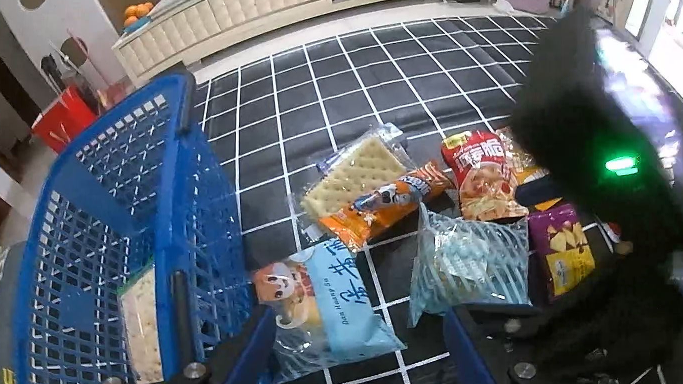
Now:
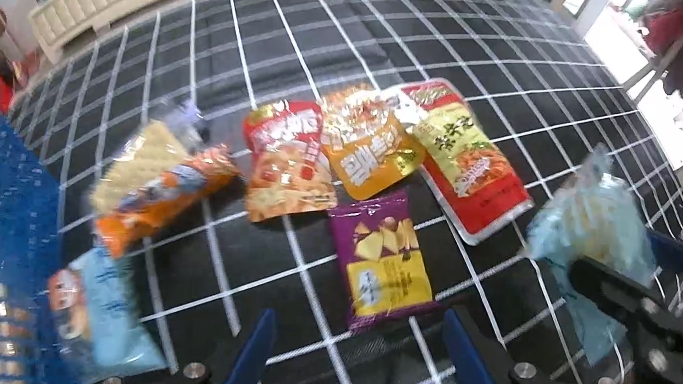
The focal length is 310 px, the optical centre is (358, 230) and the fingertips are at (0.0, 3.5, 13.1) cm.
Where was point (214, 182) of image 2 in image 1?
[433, 192]
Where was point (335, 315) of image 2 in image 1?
[538, 295]
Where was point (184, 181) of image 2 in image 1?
[413, 189]
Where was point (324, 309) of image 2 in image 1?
[530, 291]
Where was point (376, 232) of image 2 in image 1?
[560, 232]
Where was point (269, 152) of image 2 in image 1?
[476, 170]
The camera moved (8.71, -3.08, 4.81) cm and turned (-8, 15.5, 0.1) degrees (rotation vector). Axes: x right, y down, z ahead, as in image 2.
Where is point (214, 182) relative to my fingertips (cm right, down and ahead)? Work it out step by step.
Same point in image 1: (433, 192)
Lens distortion: too large to triangulate
Depth: about 18.3 cm
Right of the camera: about -9.3 cm
Down from the camera: about -3.1 cm
From the fingertips = (right, down, depth) - fingertips = (-9.3, -3.1, 18.3) - (0.0, 3.5, 13.1) = (-9.3, -6.6, 5.2) cm
Would the fingertips close on that exact spot? no
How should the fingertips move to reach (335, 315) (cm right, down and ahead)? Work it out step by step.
Same point in image 1: (538, 295)
Lens distortion: too large to triangulate
Depth: about 17.7 cm
Right of the camera = (x - centre x) * depth / focal length = (335 - 358) * 17.7 / 310 = -1.3 cm
Down from the camera = (y - centre y) * depth / focal length = (315 - 230) * 17.7 / 310 = 4.9 cm
From the fingertips = (right, down, depth) - fingertips = (-1.3, 4.9, 17.7) - (0.0, 3.5, 13.1) = (-1.3, 1.4, 4.6) cm
Would the fingertips close on that exact spot? no
